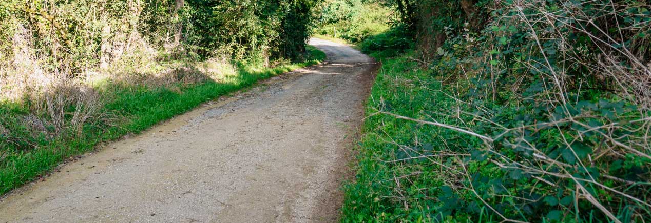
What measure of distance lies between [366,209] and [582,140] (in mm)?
1971

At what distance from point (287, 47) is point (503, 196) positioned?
64.6 feet

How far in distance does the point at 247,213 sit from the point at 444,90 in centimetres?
433

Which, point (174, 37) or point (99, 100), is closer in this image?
point (99, 100)

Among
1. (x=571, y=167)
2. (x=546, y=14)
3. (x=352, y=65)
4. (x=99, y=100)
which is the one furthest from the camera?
(x=352, y=65)

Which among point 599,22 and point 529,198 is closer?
point 529,198

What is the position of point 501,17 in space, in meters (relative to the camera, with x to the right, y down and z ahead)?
(1.89, -1.02, 4.56)

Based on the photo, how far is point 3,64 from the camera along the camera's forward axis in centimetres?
789

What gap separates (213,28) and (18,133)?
11.8m

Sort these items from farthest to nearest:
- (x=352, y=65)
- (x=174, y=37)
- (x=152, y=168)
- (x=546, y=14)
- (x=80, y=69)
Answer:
(x=352, y=65) → (x=174, y=37) → (x=80, y=69) → (x=152, y=168) → (x=546, y=14)

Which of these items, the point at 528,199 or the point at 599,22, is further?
the point at 599,22

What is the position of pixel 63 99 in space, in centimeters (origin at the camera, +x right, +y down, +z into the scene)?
(-471, -22, 721)

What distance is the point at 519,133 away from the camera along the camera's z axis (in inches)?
118

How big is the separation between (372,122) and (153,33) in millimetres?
8657

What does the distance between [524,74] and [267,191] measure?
10.1 ft

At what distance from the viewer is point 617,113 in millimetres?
2917

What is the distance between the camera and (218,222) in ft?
13.4

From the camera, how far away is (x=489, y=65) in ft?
17.3

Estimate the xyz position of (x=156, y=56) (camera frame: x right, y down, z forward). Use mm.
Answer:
(-5065, -1663, 12143)

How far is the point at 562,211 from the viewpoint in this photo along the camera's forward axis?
2634mm

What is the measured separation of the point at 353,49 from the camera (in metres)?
37.7

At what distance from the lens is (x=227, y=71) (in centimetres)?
1440

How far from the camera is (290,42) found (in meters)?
21.6
